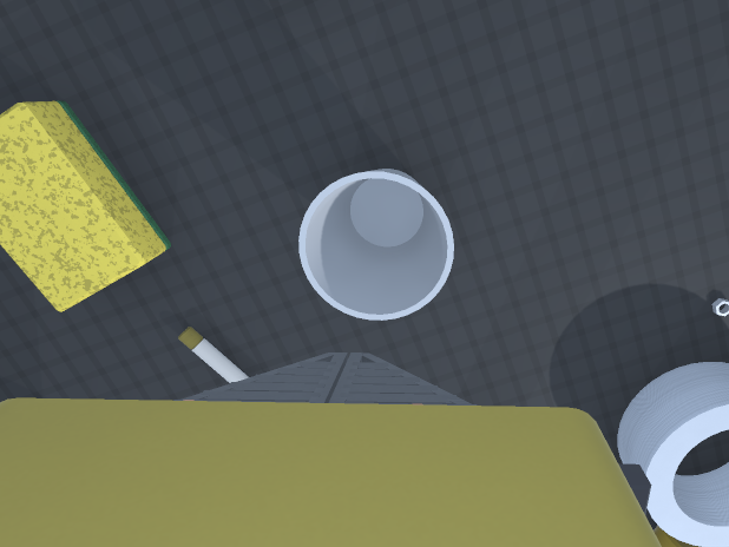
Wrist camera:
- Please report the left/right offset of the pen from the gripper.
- Left 4.6 inches.
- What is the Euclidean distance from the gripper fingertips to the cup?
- ~7.7 inches.
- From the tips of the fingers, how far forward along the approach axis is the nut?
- ~7.8 inches.
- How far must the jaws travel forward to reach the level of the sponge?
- ~6.4 inches.
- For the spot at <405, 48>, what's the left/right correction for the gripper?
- Right 0.3 inches.
